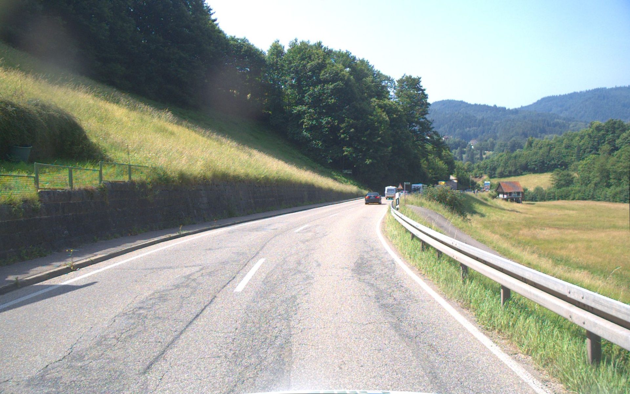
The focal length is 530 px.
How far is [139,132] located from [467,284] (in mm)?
26354

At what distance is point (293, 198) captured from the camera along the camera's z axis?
47.8m

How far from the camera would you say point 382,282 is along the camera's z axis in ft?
29.6

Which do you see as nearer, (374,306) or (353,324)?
(353,324)

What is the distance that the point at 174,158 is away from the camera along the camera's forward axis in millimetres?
26352

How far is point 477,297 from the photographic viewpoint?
705cm

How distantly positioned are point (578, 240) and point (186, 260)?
69910 millimetres

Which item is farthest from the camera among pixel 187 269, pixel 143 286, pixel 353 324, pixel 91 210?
pixel 91 210

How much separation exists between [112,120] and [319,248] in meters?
20.2

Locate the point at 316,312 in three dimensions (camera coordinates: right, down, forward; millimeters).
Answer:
(-42, 1452, 6807)

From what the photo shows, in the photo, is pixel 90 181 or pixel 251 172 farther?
pixel 251 172

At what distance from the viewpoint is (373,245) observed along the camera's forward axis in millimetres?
14962

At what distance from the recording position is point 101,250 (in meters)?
13.8

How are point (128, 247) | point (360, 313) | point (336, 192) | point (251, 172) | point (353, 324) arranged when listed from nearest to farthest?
point (353, 324)
point (360, 313)
point (128, 247)
point (251, 172)
point (336, 192)

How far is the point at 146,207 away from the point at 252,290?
12689 millimetres

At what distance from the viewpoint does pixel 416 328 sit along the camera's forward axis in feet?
20.0

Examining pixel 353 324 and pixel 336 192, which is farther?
pixel 336 192

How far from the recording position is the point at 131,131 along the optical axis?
29.8 meters

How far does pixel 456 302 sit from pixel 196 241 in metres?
11.0

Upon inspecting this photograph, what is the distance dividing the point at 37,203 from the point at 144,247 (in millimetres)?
3419

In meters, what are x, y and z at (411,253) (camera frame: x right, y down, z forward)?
(2.16, 1.35, 12.57)

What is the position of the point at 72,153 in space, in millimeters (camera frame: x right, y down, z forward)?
(-9699, -1506, 20723)

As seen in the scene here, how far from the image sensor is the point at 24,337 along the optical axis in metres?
5.76
